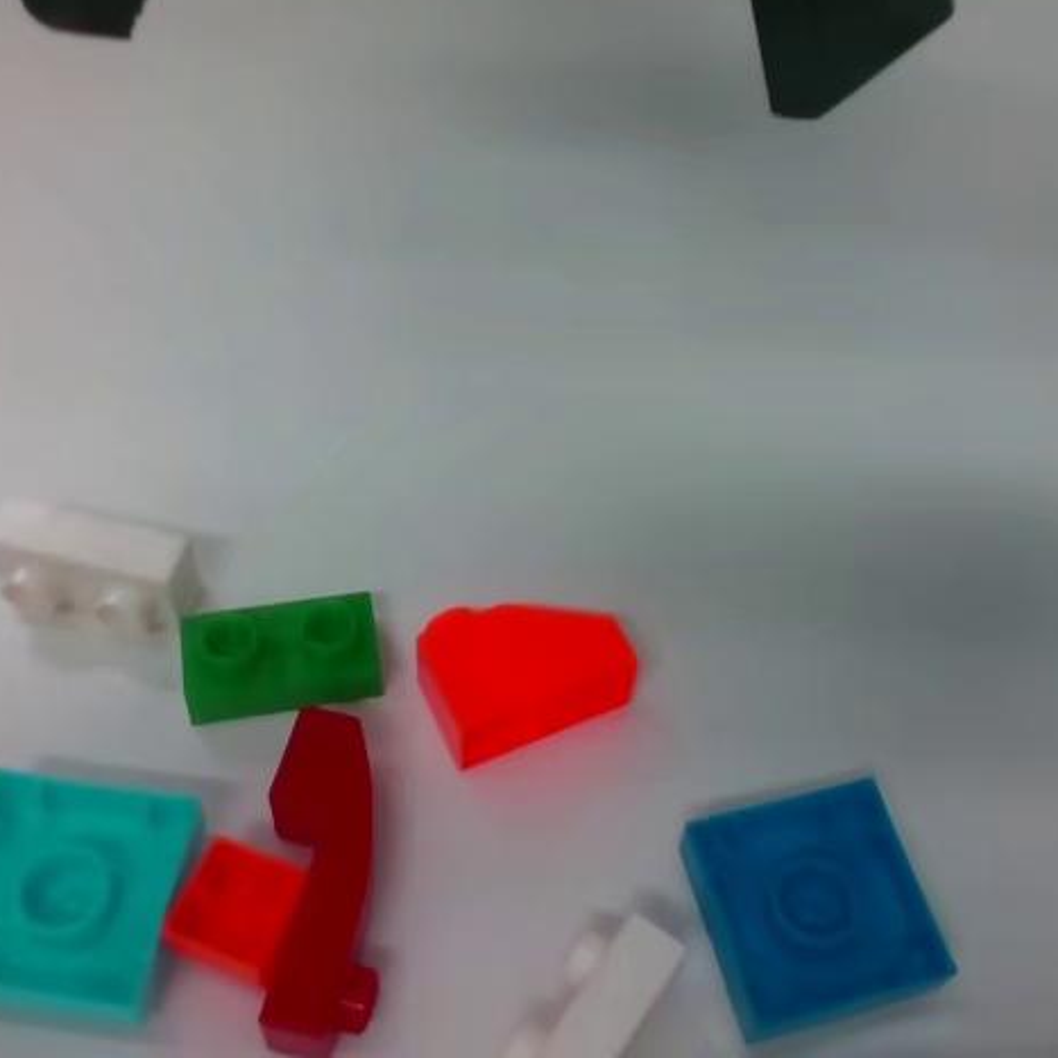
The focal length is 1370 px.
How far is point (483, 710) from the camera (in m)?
0.212
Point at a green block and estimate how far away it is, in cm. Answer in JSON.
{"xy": [270, 660], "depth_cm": 21.9}
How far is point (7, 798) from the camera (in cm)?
20.2
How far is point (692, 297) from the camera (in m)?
0.283
